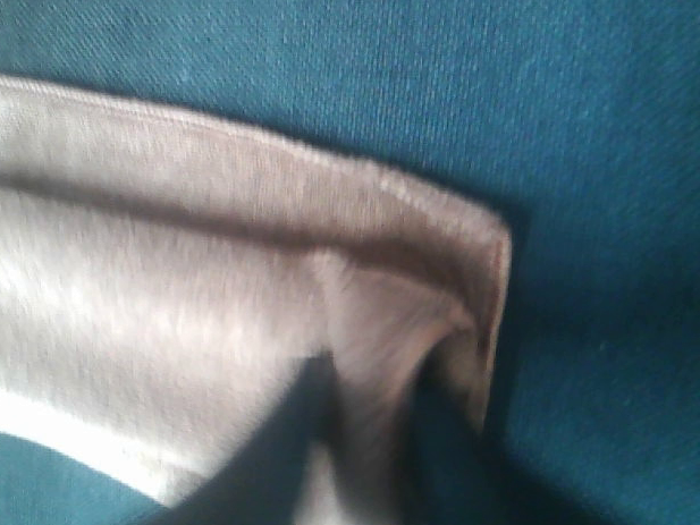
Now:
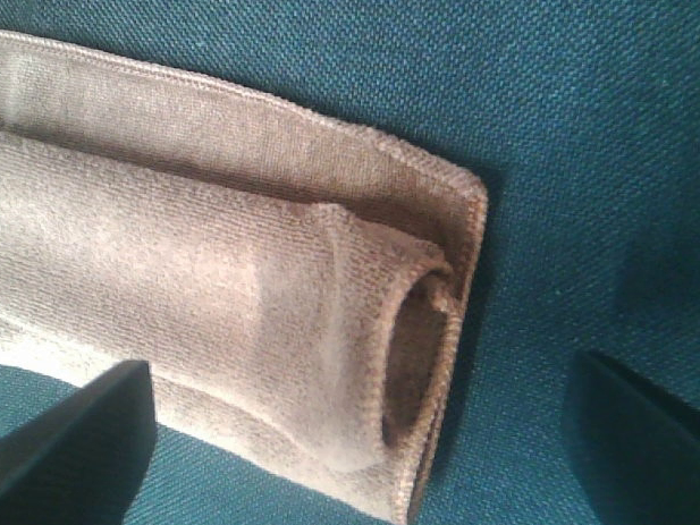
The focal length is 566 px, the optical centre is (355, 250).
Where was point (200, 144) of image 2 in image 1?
[188, 187]
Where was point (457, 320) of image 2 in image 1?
[483, 384]
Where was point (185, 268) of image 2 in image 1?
[166, 331]
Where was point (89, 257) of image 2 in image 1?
[64, 320]
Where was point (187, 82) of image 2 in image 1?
[170, 122]
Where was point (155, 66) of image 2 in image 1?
[136, 106]
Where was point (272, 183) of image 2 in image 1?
[267, 226]
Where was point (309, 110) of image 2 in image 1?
[303, 145]
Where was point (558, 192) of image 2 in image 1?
[595, 228]
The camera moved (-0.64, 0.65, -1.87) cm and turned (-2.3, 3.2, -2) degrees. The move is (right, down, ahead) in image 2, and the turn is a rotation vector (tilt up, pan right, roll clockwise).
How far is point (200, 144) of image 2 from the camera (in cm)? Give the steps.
Same point in image 1: (188, 187)
Lens distortion: small
Corrected for the turn = (188, 187) rotated by (2.3, -3.2, 2) degrees = (155, 156)
Parallax in x = 155 - 200 = -45 px
Pixels from centre = 155 - 355 = -200 px
Depth = (focal length * move right - pixels from centre * move ahead) / parallax = (566 * (-0.64) - (-200) * (-1.87)) / (-45) = (-362.24 - 374) / (-45) = -736.24 / (-45) = 16.4 cm
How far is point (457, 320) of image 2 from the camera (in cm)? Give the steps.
Same point in image 1: (483, 384)
Lens distortion: small
Corrected for the turn = (483, 384) rotated by (2.3, -3.2, 2) degrees = (445, 363)
Parallax in y = 363 - 320 = 43 px
Pixels from centre = 363 - 250 = 113 px
Depth = (focal length * move down - pixels from centre * move ahead) / parallax = (566 * 0.65 - 113 * (-1.87)) / 43 = (367.9 - (-211.31)) / 43 = 579.21 / 43 = 13.5 cm
